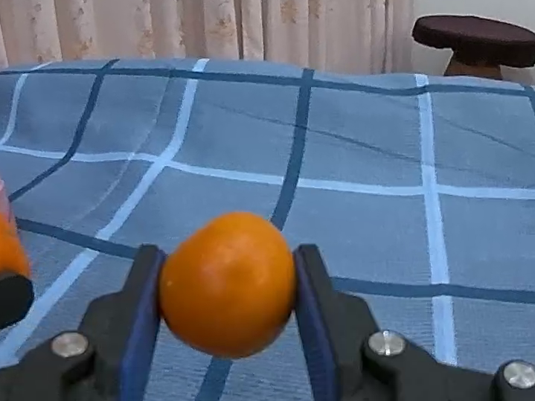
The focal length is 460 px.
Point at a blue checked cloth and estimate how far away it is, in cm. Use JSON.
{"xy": [459, 204], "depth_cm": 28.8}
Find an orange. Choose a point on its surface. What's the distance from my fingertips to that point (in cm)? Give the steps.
Where the fingertips would meet: at (227, 270), depth ~ 12.9 cm
Orange: at (228, 284), depth ~ 9.9 cm
Ahead = object depth - fingertip depth = 9.9 - 12.9 = -3.0 cm
Right of the fingertips ~ 0.0 cm
Down from the fingertips ~ -0.5 cm
Straight-line distance = sqrt(ahead**2 + right**2 + down**2) = sqrt((-3.0)**2 + 0.0**2 + (-0.5)**2) = 3.0 cm
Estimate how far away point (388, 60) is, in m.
2.326
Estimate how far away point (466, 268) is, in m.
0.232
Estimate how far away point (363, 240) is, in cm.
27.0
